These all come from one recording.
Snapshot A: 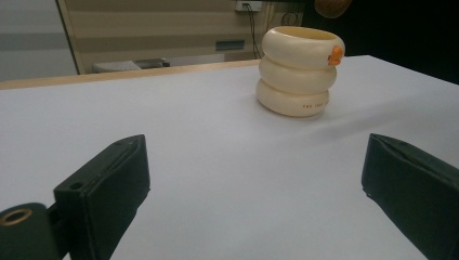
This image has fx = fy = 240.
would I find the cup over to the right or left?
Right.
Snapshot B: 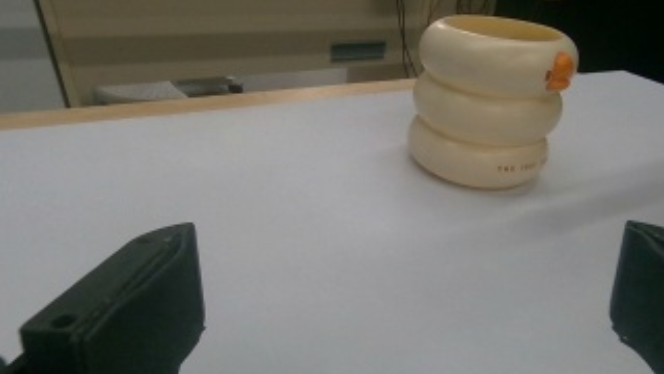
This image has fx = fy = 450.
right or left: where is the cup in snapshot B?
Right.
